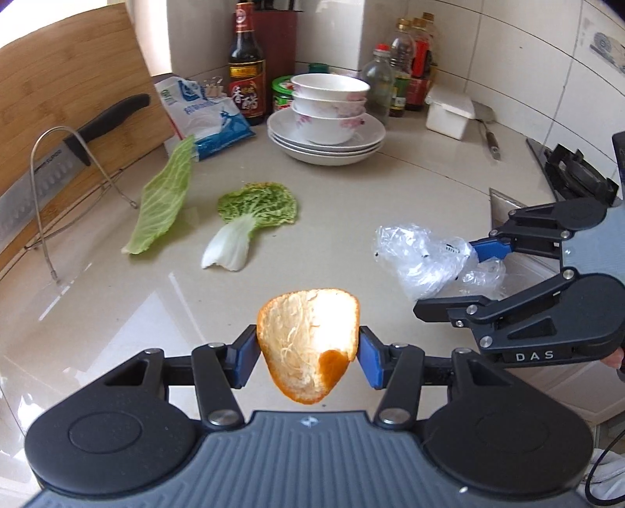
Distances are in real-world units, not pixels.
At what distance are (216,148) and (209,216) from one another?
157mm

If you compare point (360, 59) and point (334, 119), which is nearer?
point (334, 119)

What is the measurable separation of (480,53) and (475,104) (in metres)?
0.181

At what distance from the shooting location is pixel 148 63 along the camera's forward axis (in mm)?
389

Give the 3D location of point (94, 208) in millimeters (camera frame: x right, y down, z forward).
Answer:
(-309, -79, 332)

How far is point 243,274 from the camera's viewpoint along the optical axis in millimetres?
272

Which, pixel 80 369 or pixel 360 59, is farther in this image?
pixel 360 59

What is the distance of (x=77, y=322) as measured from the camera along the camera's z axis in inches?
8.57

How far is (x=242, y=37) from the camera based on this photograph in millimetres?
382

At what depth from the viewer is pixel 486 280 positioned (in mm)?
164

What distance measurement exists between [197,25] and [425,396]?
0.644 meters

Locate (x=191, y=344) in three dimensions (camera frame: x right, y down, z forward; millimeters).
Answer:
(-97, 68, 221)

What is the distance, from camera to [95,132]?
252 millimetres

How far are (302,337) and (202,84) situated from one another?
46.6 centimetres

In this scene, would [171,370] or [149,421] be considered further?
[171,370]

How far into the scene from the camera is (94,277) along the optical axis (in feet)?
0.839

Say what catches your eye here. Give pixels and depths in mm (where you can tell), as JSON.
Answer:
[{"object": "white stalk", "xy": [250, 219], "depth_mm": 312}, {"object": "pale green cabbage leaf", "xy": [164, 199], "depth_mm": 306}, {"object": "white box", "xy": [449, 113], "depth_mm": 507}, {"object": "stove", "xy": [574, 172]}, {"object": "blue-white packet", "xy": [211, 113], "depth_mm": 398}, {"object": "dark sauce bottle", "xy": [246, 67], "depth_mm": 412}]

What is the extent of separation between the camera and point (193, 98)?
39.4 centimetres
